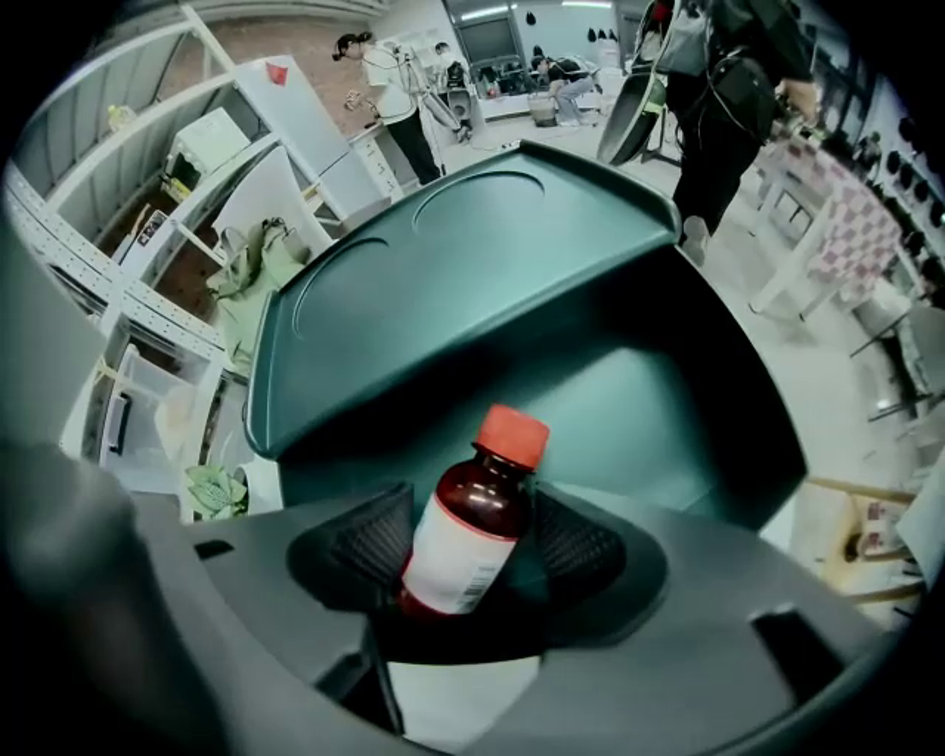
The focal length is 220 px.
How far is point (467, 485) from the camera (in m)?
0.085
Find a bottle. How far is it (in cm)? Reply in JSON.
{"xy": [461, 533], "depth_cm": 7.3}
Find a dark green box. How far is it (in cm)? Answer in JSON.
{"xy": [656, 408], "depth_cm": 10.3}
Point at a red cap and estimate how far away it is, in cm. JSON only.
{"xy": [511, 433], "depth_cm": 9.1}
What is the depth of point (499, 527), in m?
0.085
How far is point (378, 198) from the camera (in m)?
1.408
